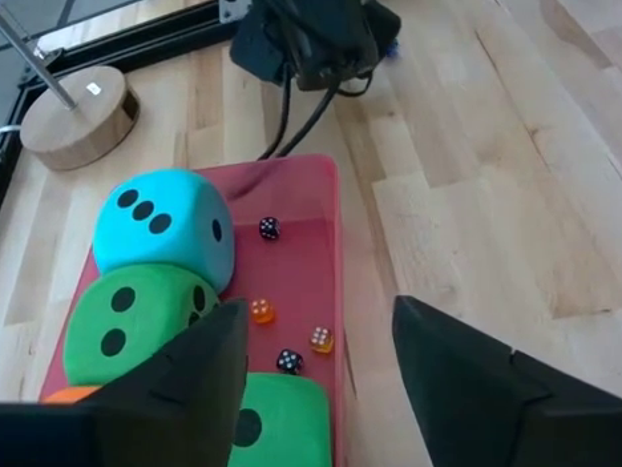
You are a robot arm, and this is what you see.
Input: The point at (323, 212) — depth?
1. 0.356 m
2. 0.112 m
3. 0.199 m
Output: 1.
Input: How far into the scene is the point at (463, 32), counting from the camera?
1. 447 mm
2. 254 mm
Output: 1.
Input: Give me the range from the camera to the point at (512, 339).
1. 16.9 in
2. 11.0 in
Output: 2.
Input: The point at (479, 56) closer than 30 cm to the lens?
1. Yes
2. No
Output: 2.
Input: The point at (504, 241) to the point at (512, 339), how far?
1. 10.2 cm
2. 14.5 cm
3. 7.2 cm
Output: 3.
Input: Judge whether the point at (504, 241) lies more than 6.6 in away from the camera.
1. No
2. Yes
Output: 2.
